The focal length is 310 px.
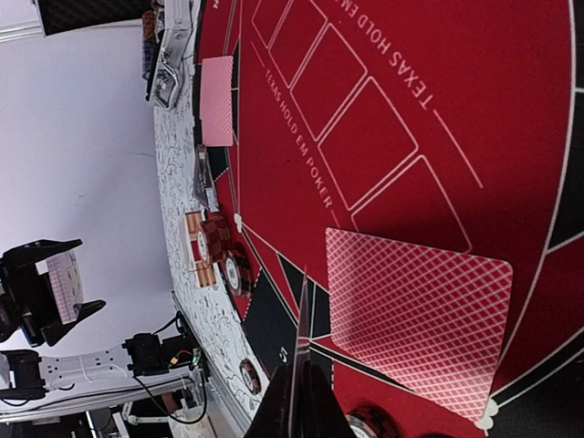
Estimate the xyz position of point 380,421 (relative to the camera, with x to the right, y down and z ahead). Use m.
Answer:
(0.043, 0.099, 0.126)

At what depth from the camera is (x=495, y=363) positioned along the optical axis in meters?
0.078

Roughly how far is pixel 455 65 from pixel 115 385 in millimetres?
1018

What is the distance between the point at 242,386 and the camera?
35.0cm

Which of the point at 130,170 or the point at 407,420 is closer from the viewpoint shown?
the point at 407,420

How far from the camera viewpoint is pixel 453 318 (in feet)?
0.300

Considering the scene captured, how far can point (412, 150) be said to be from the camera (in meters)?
0.098

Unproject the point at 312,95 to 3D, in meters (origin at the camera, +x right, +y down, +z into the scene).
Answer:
(0.009, -0.058, 0.140)

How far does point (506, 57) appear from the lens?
0.063 metres

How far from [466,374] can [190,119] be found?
0.367 m

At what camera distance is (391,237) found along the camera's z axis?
0.372 feet

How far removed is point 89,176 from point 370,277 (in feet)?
2.472

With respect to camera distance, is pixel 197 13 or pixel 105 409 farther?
pixel 105 409

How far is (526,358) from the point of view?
6.8 cm

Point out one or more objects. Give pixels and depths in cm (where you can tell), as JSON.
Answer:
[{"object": "single held card", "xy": [300, 338]}, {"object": "dealt card", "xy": [415, 319], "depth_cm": 10.6}]

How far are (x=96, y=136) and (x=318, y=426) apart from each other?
2.608 feet

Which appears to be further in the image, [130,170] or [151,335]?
[130,170]

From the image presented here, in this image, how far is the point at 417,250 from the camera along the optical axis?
102mm
